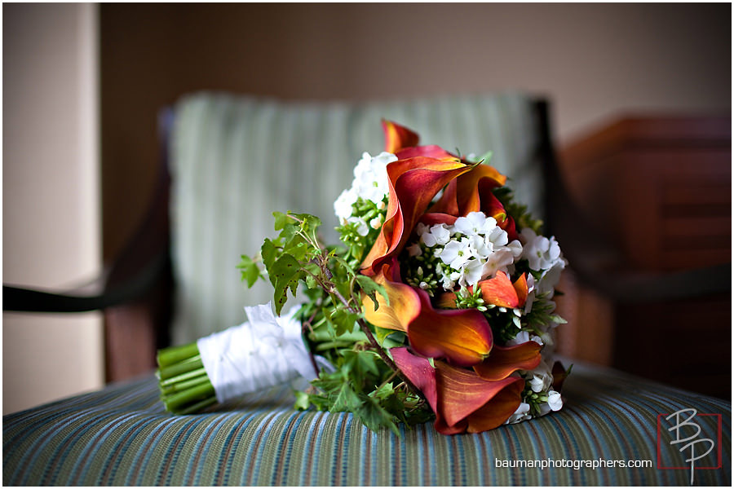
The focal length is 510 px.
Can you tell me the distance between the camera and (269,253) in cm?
38

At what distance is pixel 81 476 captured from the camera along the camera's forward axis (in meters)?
0.36

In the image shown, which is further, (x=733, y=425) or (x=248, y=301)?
(x=248, y=301)

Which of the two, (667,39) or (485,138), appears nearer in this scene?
(485,138)

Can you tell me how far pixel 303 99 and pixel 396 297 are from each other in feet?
3.92

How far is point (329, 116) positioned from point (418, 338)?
65 cm

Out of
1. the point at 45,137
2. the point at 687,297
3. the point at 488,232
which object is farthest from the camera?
the point at 45,137

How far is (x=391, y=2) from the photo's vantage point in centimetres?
143

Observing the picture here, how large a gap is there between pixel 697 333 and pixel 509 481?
858 millimetres

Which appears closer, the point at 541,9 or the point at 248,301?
the point at 248,301

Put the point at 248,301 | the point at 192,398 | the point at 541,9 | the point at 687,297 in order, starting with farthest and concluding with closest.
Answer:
1. the point at 541,9
2. the point at 248,301
3. the point at 687,297
4. the point at 192,398

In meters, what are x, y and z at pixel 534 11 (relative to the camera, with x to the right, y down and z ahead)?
(0.49, -0.69, 1.50)

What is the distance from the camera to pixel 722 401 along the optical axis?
473mm

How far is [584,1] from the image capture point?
4.87 ft

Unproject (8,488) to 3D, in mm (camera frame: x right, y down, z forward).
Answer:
(-248, 169, 353)

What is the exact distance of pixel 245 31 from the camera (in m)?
1.41

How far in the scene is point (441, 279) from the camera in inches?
15.4

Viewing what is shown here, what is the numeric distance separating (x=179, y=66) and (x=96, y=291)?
834mm

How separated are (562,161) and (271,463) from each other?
1201mm

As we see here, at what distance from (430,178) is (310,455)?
22 cm

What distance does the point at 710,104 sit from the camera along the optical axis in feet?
5.00

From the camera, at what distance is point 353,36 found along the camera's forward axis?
4.73 ft

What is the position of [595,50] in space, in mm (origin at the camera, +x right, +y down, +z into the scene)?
(674, -571, 1500)
